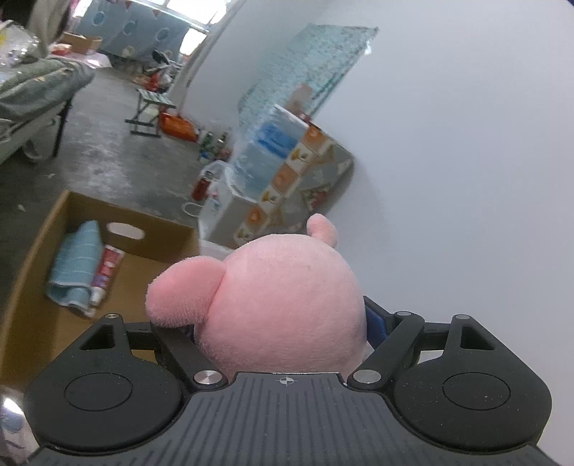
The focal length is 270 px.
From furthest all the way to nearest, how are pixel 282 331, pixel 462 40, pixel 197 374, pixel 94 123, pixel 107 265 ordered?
pixel 94 123 → pixel 462 40 → pixel 107 265 → pixel 282 331 → pixel 197 374

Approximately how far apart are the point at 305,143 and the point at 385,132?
0.302m

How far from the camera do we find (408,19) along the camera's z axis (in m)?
0.900

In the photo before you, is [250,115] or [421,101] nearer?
[421,101]

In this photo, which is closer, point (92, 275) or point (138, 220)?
point (92, 275)

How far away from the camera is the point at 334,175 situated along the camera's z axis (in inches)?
34.76

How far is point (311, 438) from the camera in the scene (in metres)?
0.042

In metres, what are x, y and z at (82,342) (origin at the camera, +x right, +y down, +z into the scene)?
(-0.070, 0.036, 0.066)

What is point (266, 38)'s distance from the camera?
193.9 centimetres

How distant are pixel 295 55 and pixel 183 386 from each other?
221.6 centimetres

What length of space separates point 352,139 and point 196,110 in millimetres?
1870

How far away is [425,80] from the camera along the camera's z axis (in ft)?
2.533

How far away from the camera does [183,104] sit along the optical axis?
2.193 meters

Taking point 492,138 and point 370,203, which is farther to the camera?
point 370,203

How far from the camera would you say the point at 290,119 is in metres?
1.002

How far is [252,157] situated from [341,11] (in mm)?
1505

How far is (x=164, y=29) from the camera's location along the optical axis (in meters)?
2.471

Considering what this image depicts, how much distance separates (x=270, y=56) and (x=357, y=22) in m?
1.054

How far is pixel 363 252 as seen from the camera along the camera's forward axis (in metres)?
0.815

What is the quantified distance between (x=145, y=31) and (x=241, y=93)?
198.7 centimetres

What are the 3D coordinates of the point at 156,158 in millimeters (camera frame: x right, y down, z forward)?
(-918, -537, 1659)

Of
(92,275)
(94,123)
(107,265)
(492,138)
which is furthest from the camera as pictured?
(94,123)

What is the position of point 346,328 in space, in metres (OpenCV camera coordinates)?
(0.022, 0.035, 0.096)
